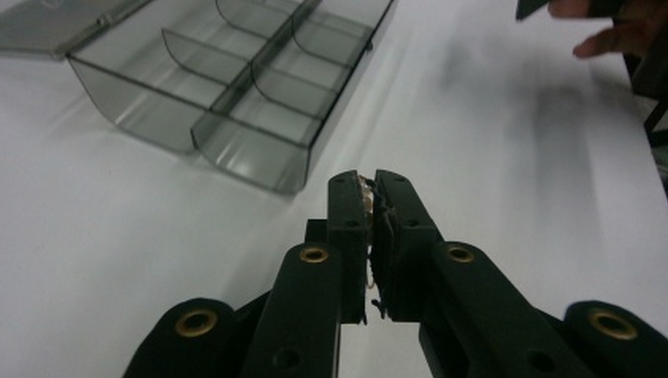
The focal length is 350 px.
Operator: How much farther from the camera is the surface at (x=541, y=61) than the surface at (x=349, y=80) in centimetres?
Robot: approximately 12.1 cm
Operator: Please compute the straight-line distance between the surface at (x=349, y=80) and the surface at (x=15, y=107). Report lengths in centimetres.
Robot: approximately 18.6 cm
Operator: Range to the surface at (x=300, y=30) in centimetres?
Robot: approximately 25.6 cm
Operator: Quick one: depth of the surface at (x=540, y=143) in centimetres?
Robot: approximately 23.9 cm
Operator: Based on this photo, what's the distance between the surface at (x=538, y=123) and the surface at (x=540, y=143) in centimetres?
Robot: approximately 2.1 cm
Operator: In terms of distance from the camera, by what margin does the surface at (x=538, y=123) exceed the surface at (x=27, y=281) in centimetres?
Robot: approximately 10.8 cm
Operator: The surface at (x=15, y=107) is how far from the camera in centimetres?
Robot: approximately 19.0 cm
